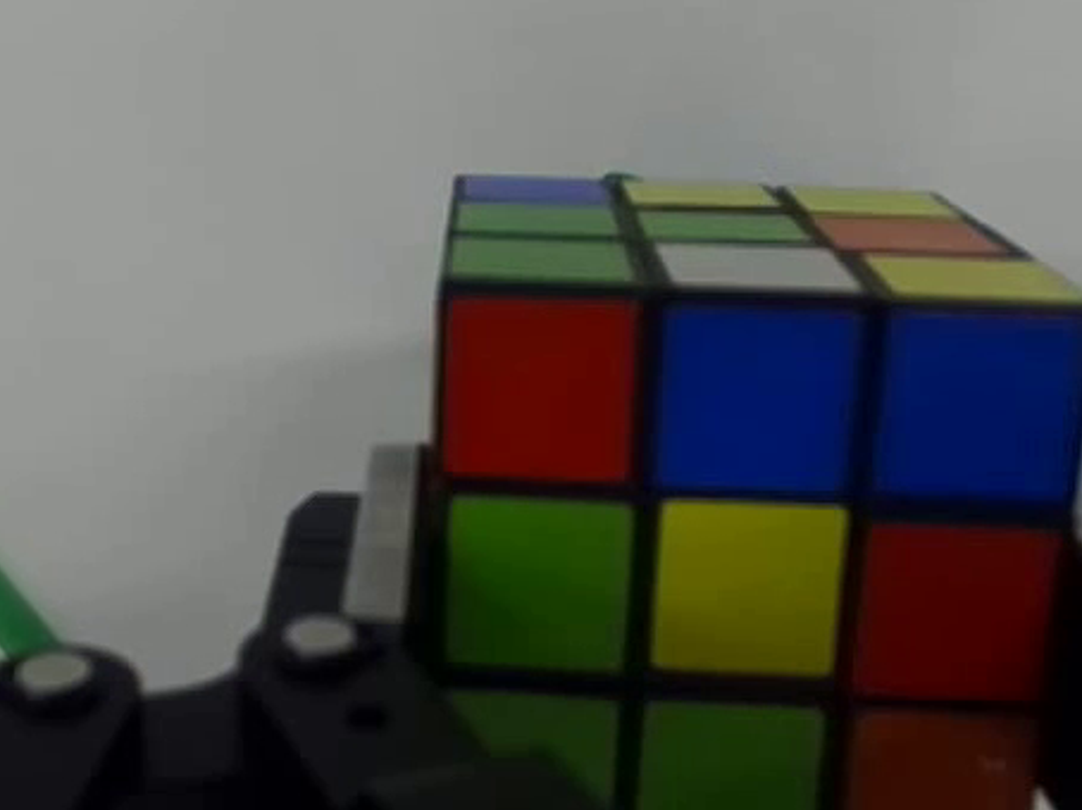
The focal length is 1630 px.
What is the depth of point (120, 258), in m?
0.272
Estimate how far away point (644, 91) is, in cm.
24.4
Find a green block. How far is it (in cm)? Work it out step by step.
Pixel: (530, 551)
Endpoints: (442, 581), (627, 587)
Span in the image = √((627 - 442)² + (587 - 581)²) = 185 px
Physical span ≈ 1.7 cm
Distance from the camera = focal length × physical span / span in the image = 1630 × 1.7 / 185 = 15.0 cm
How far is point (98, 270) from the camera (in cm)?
27.4
